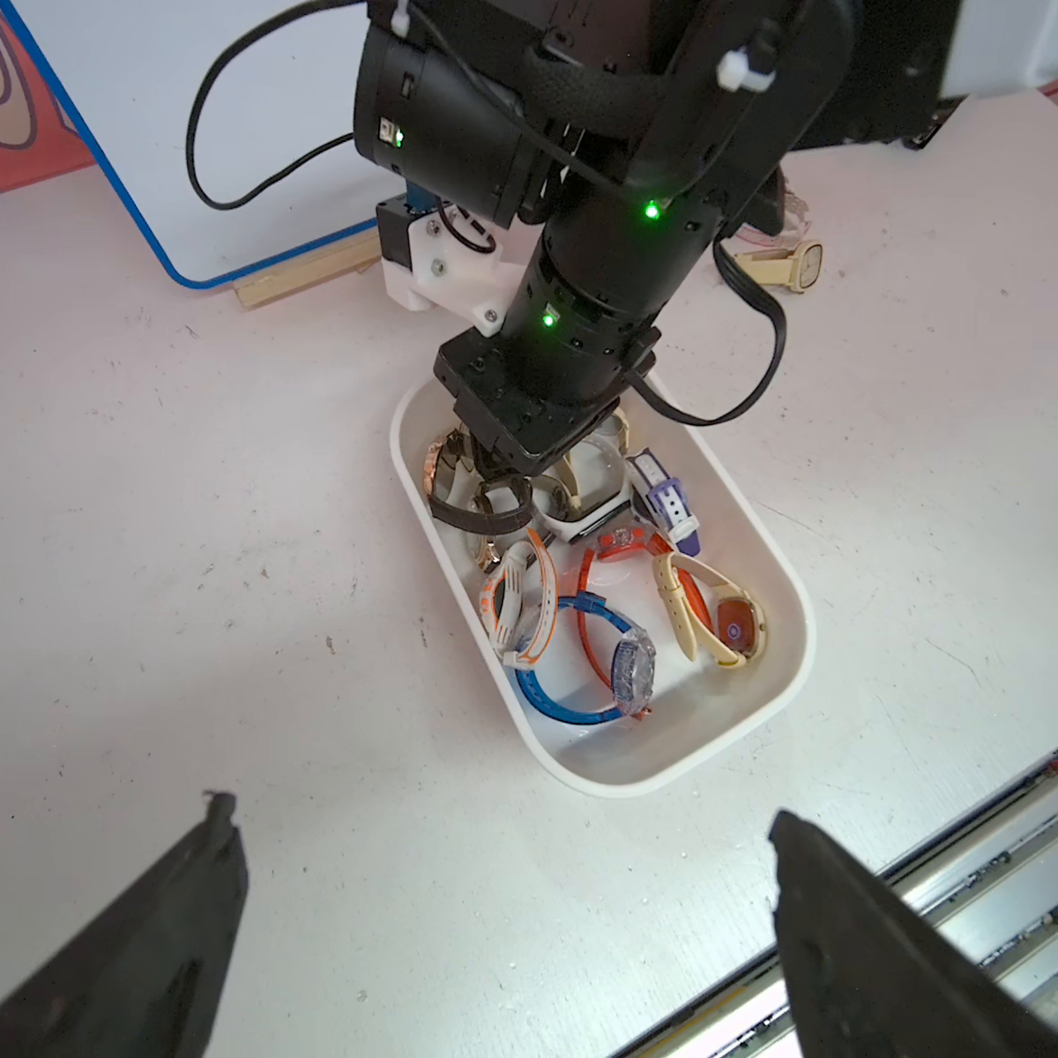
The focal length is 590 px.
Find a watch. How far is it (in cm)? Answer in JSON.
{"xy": [664, 494], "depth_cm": 33.1}
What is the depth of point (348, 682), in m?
0.347
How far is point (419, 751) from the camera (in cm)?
33.3
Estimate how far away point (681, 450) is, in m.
0.350
